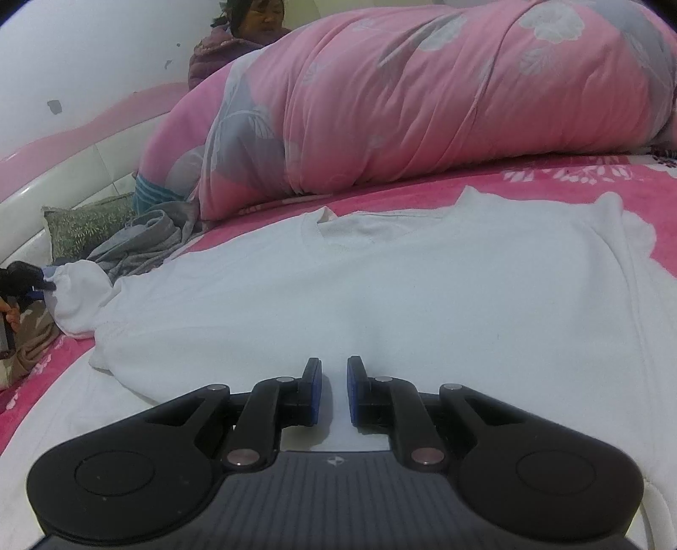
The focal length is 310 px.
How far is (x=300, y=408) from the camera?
92mm

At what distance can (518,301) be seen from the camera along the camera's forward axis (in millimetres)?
149

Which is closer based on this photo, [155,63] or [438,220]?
[438,220]

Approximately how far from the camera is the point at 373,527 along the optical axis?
40mm

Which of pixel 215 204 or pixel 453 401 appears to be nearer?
pixel 453 401

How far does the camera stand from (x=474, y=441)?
61 millimetres

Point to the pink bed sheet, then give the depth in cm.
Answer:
[571,178], 24.8 cm

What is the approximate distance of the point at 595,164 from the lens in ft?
0.838

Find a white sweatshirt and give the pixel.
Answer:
[381, 275]

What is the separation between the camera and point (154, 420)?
0.224 ft

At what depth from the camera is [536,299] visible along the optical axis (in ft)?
0.481

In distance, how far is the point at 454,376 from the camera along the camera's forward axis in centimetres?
12.2

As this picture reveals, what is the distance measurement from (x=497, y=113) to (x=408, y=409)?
329 millimetres

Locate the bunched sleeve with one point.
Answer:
(80, 288)

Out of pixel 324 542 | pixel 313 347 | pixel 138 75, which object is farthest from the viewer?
pixel 138 75

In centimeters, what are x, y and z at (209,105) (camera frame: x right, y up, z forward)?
(-21.2, 30.7, 42.4)

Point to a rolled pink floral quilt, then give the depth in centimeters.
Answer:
(423, 105), 29.4 centimeters

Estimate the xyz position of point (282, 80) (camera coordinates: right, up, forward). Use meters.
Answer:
(-0.073, 0.279, 0.347)

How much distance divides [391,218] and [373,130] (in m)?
0.131

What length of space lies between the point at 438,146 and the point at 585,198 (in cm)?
17.2

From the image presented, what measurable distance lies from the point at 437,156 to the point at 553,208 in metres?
0.165
